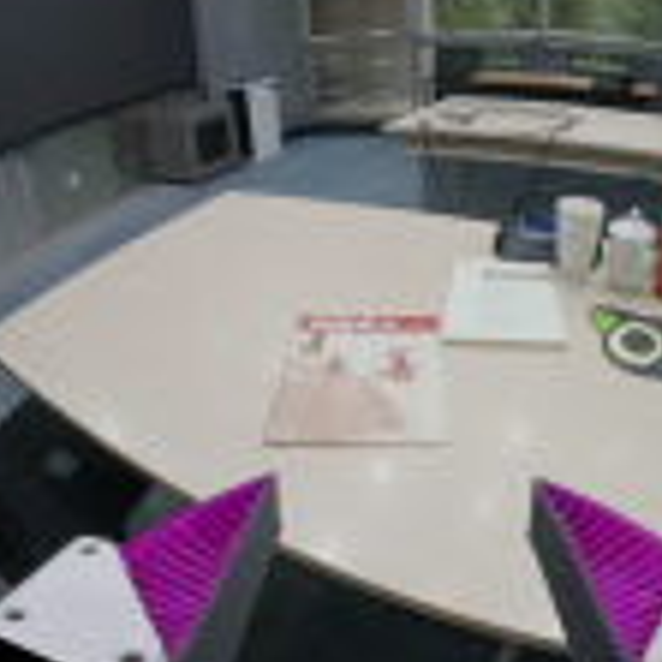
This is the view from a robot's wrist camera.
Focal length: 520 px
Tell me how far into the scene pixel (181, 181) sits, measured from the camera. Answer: 431.6 cm
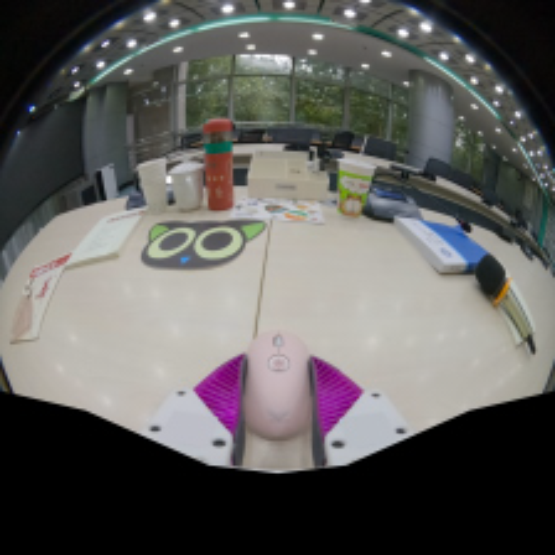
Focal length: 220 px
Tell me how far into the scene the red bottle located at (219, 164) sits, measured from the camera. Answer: 41.4 cm
